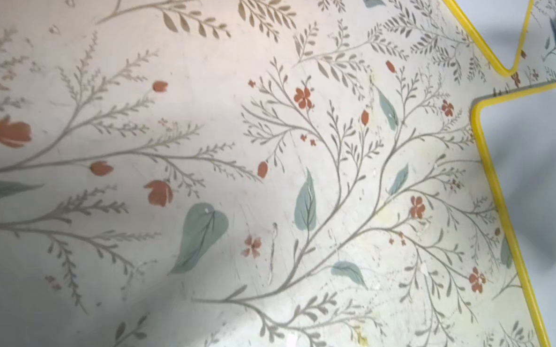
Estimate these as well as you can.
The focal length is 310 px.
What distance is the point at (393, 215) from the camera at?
202 millimeters
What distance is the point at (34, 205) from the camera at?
118 millimeters
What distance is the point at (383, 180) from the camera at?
204 millimeters
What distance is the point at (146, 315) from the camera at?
127 millimeters
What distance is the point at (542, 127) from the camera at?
323 millimeters
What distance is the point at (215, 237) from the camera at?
147 millimeters
